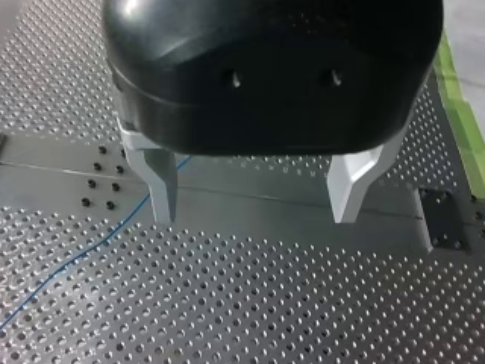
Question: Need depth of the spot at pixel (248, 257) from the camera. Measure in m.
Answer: around 0.558 m

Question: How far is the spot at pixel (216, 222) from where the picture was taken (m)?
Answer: around 0.582 m

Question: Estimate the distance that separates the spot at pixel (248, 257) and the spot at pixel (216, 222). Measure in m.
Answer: around 0.062 m

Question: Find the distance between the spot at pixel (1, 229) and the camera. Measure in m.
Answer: around 0.527 m

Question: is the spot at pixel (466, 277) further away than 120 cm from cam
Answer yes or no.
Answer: no

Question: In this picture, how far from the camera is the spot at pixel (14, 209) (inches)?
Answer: around 21.5 in

